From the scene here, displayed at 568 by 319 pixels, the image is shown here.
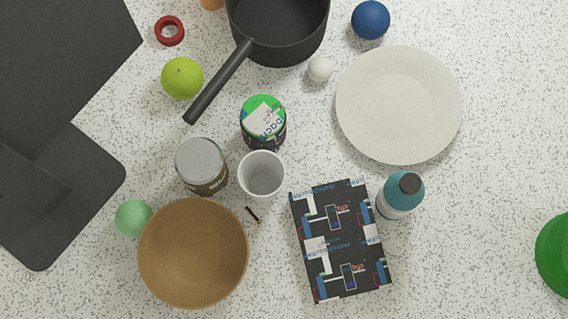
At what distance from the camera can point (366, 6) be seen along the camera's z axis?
1105 mm

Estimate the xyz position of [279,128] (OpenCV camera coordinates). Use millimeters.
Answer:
(-6, -46, 1014)

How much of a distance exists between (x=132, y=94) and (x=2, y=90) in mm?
355

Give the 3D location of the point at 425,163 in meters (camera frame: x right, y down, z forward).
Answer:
(0.232, 0.007, 1.107)

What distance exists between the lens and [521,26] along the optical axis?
3.823 ft

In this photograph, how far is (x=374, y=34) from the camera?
111.3cm

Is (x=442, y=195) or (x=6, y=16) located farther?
(x=442, y=195)

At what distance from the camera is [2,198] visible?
1084mm

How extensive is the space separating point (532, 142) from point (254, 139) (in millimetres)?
466

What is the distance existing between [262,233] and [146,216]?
185mm

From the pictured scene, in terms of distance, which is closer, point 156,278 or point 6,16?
point 6,16

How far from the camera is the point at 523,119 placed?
1125 mm

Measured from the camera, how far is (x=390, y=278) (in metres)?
1.033

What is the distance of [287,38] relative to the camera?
3.793 feet

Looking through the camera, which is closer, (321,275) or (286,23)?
(321,275)

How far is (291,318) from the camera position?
1048 mm

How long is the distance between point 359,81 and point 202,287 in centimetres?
42.5
